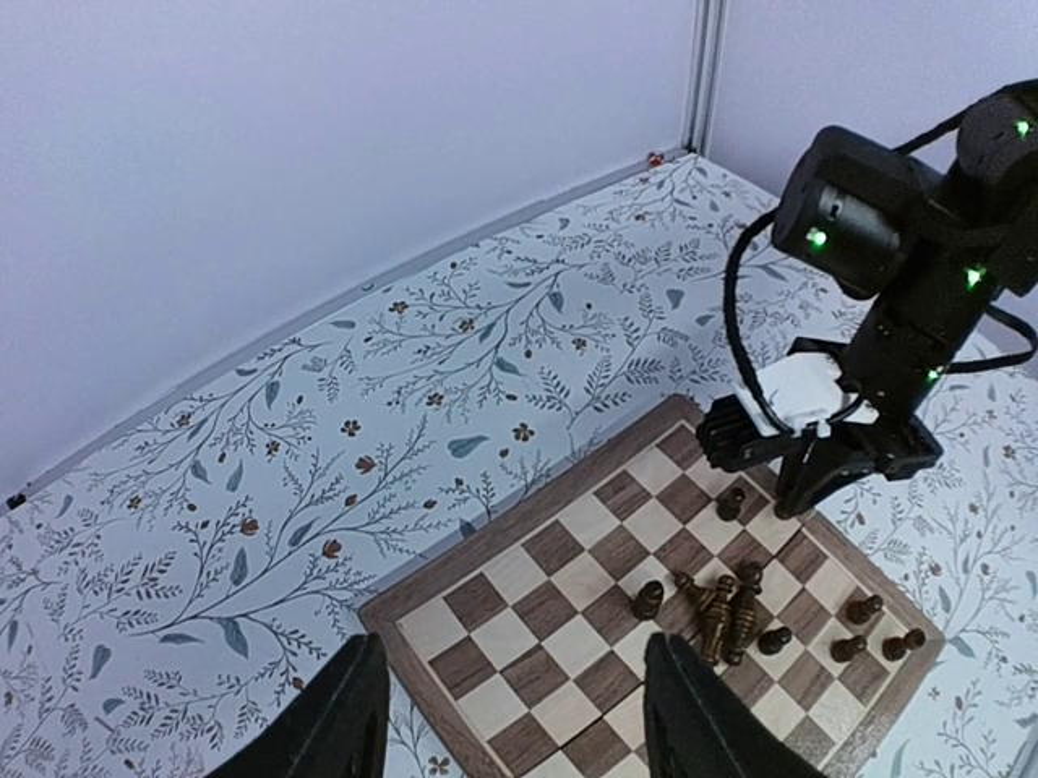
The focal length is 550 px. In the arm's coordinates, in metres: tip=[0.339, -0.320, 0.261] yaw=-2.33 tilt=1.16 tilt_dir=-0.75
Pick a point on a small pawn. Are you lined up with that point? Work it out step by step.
Small pawn: at (896, 647)
Going straight down, the gripper lands at: (526, 738)
Error right in the picture ≈ 0.238 m
Error up in the picture ≈ 0.024 m
Picture right, in the arm's axes = (cos(yaw), sin(yaw)) = (cos(-2.33), sin(-2.33)) = (-0.688, -0.725)
Picture up, in the arm's axes = (-sin(yaw), cos(yaw)) = (0.725, -0.688)
Move = error right × picture right + error up × picture up = 0.238 × (-0.688, -0.725) + 0.024 × (0.725, -0.688) = (-0.146, -0.189) m
Goal = tip + move = (0.339, -0.320) + (-0.146, -0.189) = (0.193, -0.509) m
Length of the move = √((-0.146)² + (-0.189)²) = 0.239 m
Lined up (within 0.02 m)? 0.239 ≥ 0.02, so no
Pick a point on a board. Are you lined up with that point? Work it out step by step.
Board: at (513, 636)
Going straight down, the gripper lands at: (526, 738)
Error right in the picture ≈ -0.008 m
Error up in the picture ≈ 0.065 m
Picture right, in the arm's axes = (cos(yaw), sin(yaw)) = (cos(-2.33), sin(-2.33)) = (-0.688, -0.725)
Picture up, in the arm's axes = (-sin(yaw), cos(yaw)) = (0.725, -0.688)
Move = error right × picture right + error up × picture up = -0.008 × (-0.688, -0.725) + 0.065 × (0.725, -0.688) = (0.053, -0.039) m
Goal = tip + move = (0.339, -0.320) + (0.053, -0.039) = (0.392, -0.359) m
Length of the move = √(0.053² + (-0.039)²) = 0.066 m
Lined up (within 0.02 m)? 0.066 ≥ 0.02, so no
